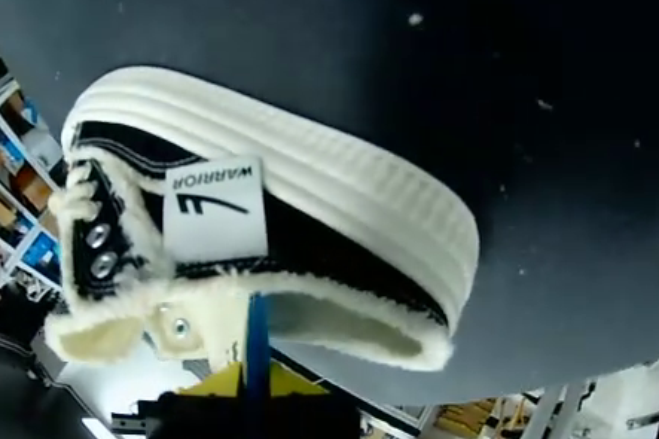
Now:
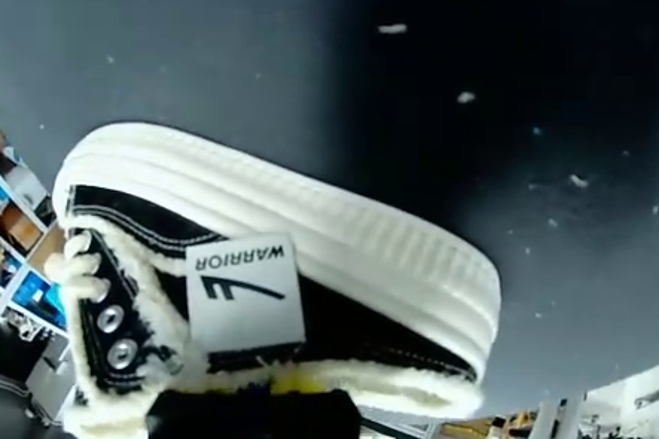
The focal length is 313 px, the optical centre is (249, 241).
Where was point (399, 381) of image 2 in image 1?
[359, 308]
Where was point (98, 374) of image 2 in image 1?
[81, 283]
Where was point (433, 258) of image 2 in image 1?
[401, 189]
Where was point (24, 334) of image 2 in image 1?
[32, 294]
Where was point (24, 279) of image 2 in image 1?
[35, 239]
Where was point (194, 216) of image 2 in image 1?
[179, 141]
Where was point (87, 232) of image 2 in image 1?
[88, 163]
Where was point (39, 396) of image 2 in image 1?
[42, 357]
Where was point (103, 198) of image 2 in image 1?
[104, 131]
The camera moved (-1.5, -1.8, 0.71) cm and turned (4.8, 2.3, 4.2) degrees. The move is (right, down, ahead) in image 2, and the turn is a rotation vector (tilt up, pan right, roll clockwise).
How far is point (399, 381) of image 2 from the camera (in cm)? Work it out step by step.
Same point in image 1: (359, 308)
Lens distortion: too large to triangulate
Depth ≈ 7.8 cm
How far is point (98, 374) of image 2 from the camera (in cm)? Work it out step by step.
Same point in image 1: (81, 283)
Lens distortion: too large to triangulate
Depth ≈ 9.2 cm
